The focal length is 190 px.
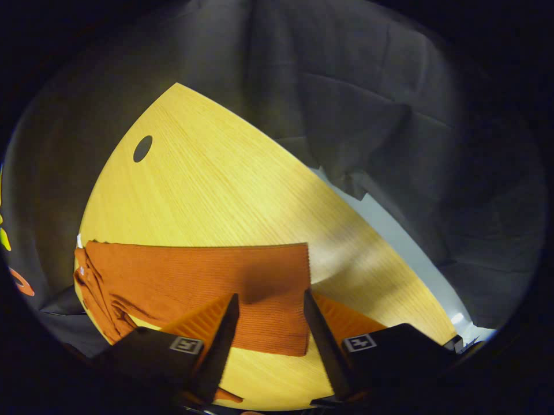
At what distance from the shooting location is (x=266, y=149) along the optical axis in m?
0.156

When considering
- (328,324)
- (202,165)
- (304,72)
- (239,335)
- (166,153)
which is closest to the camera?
(328,324)

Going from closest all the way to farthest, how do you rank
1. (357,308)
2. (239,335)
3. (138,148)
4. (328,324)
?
(328,324) → (357,308) → (239,335) → (138,148)

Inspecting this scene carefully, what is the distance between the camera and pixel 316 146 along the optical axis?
2.144 ft

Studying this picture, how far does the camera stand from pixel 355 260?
0.387 ft

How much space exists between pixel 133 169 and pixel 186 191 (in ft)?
0.543

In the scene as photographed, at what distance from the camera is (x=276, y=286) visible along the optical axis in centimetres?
13.3

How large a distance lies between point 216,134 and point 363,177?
587mm

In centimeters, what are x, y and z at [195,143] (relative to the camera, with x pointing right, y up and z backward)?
(-9.5, 8.6, -19.1)

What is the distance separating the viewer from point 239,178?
16.0cm

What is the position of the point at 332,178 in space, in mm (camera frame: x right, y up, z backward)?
(231, 136, -746)

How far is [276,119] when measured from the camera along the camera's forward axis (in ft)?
1.864

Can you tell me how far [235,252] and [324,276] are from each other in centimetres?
7.6

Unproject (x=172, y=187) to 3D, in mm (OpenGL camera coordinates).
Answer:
(-119, 27, -189)

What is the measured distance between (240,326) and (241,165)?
0.167m

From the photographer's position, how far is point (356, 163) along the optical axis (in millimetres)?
599

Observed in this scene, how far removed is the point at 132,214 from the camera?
0.700ft

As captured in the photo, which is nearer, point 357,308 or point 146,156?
point 357,308

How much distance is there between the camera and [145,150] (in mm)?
234

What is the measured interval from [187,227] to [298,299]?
129mm

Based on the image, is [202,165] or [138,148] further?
[138,148]

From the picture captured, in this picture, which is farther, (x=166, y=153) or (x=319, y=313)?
(x=166, y=153)

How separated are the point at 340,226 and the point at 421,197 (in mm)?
481
